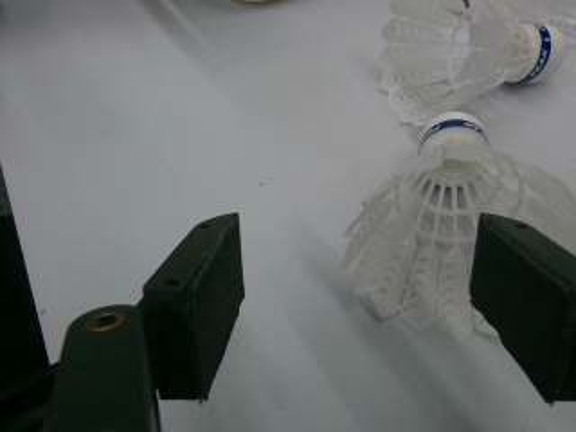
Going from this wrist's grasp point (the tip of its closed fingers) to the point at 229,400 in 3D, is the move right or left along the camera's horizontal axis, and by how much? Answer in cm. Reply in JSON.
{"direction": "left", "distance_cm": 3.6}

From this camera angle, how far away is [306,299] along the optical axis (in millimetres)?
132

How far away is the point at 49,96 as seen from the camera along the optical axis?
216mm

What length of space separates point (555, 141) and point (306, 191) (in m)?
0.110

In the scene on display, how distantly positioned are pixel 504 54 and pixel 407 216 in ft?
0.258

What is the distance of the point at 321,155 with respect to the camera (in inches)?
6.66

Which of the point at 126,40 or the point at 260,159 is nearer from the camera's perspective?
the point at 260,159

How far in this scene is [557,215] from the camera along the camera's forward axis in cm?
12.8

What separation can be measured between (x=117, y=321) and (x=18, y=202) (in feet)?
0.451

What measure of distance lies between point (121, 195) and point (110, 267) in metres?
0.034

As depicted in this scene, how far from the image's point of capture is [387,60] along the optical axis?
0.621 feet

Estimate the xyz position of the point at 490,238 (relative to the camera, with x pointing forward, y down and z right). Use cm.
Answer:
(8.2, 0.5, 4.4)

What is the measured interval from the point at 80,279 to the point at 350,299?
0.097 meters

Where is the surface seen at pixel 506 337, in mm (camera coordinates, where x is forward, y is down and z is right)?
(76, 25, 45)

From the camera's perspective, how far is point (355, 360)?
0.118m

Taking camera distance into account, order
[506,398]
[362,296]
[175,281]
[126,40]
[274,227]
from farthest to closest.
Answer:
[126,40] > [274,227] > [362,296] > [506,398] > [175,281]

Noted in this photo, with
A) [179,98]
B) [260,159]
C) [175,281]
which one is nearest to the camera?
[175,281]

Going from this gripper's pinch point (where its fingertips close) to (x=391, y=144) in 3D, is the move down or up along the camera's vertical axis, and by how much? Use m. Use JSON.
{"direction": "up", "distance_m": 0.038}

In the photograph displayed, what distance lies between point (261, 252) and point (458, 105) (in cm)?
11.1

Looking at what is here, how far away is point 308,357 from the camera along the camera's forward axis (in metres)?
0.121

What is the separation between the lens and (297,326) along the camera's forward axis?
0.416ft

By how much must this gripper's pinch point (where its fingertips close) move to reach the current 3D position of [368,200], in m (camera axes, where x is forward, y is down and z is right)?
(0.034, -0.012, 0.011)

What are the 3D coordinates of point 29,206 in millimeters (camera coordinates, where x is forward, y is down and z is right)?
(172, -4, -106)

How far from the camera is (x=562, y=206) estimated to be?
133 millimetres

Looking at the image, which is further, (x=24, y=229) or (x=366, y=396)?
(x=24, y=229)

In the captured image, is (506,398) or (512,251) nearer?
(512,251)

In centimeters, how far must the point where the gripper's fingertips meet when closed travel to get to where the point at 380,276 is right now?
2.8
